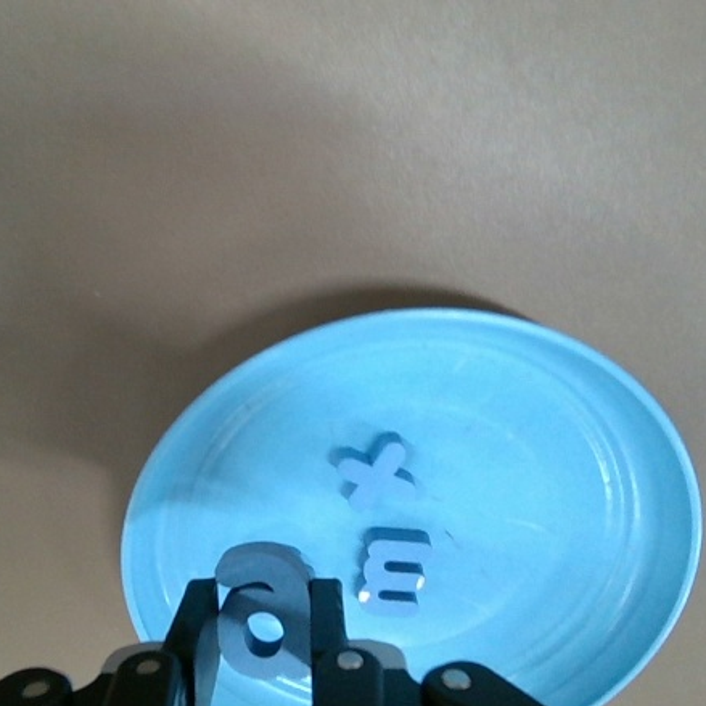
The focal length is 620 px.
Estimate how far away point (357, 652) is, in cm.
11.9
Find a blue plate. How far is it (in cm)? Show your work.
Pixel: (484, 435)
Edge pixels: (158, 446), (698, 548)
Size in pixels = √((698 - 158)² + (548 - 446)²) = 550 px
Actual size ≈ 18.1 cm
Distance from the camera = focal length · actual size / size in pixels = 620 · 18.1 / 550 = 20.4 cm
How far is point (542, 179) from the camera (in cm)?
18.3
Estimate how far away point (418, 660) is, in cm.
24.9
